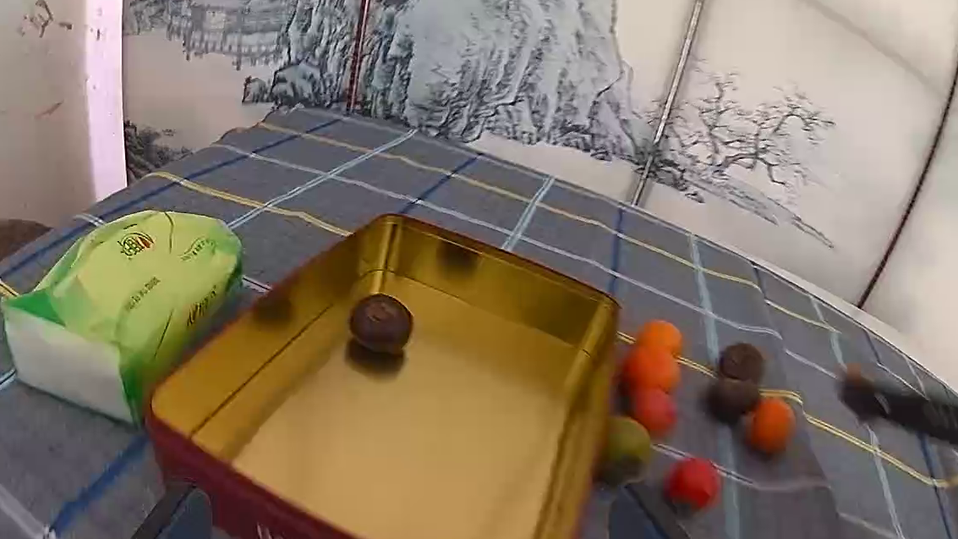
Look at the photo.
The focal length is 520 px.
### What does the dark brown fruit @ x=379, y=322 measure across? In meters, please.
0.037 m

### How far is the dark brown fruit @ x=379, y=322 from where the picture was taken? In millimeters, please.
303 mm

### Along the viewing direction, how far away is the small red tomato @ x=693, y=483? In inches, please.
9.5 in

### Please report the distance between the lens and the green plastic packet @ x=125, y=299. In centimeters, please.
22.3 cm

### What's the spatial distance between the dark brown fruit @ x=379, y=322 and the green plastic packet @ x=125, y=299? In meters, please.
0.143 m

